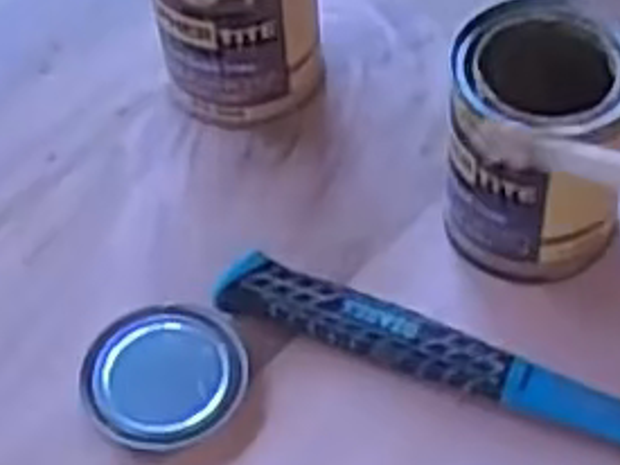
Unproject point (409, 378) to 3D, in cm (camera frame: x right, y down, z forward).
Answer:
(4.5, 6.6, 57.7)

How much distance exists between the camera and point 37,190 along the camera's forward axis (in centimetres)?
67.5

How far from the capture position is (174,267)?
2.074 feet

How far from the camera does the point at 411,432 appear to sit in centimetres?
56.3

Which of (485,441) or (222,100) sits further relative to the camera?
(222,100)

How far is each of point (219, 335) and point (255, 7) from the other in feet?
0.52

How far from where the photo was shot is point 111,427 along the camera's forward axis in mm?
574

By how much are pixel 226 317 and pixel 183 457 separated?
7.3 cm

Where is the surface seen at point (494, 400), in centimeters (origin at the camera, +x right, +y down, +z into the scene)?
(8.2, 7.5, 56.6)

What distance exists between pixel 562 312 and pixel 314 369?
0.12 meters

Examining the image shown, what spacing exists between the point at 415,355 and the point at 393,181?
0.12 m

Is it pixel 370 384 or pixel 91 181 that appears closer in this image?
pixel 370 384

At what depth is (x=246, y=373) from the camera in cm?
58.7

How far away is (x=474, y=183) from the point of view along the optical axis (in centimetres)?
58.9

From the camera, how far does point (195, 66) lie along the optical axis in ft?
2.16

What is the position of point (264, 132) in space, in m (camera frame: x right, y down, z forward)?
(-0.024, -0.053, 0.681)

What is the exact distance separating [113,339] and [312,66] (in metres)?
0.19

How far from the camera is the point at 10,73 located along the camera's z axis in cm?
71.7

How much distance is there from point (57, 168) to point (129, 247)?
72 mm

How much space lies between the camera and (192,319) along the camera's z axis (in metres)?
0.61

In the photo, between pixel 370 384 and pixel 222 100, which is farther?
pixel 222 100
